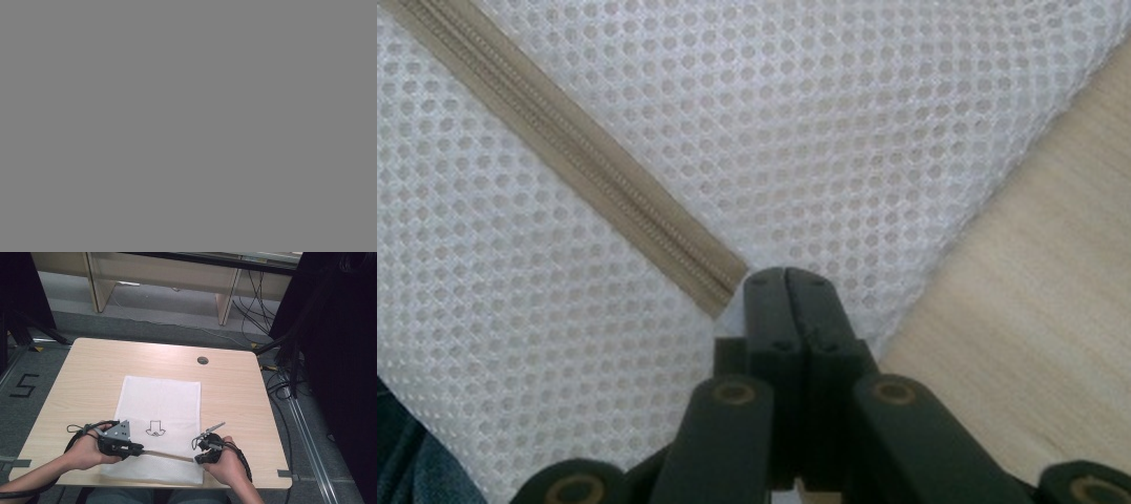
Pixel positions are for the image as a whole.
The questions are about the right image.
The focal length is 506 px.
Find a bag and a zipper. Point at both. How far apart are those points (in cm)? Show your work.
Bag: pixel (900, 171), depth ≈ 10.8 cm
Zipper: pixel (584, 152), depth ≈ 11.6 cm
Offset across the image ≈ 7.0 cm
Depth offset = 11.6 - 10.8 = 0.8 cm
Distance = √(offset across the image² + depth offset²) = √(7.0² + 0.8²) = 7.0 cm
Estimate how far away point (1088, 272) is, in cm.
10.6
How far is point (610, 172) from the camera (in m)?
0.12
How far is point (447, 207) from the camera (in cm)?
11.6
